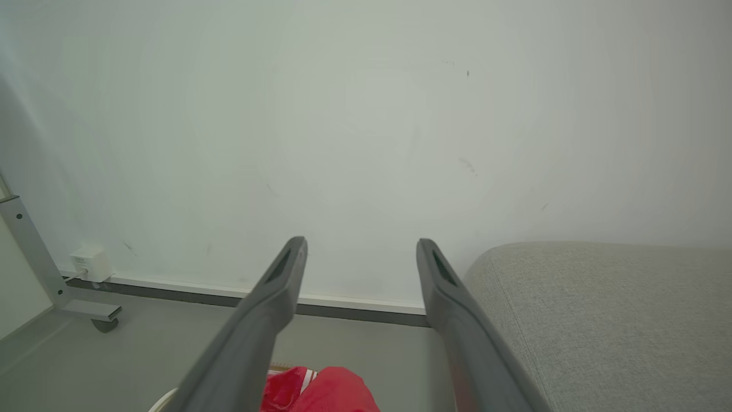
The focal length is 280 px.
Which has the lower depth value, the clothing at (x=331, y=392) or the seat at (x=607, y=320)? The seat.
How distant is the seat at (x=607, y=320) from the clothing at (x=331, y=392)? 37.8 cm.
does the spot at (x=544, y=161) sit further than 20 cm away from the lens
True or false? True.
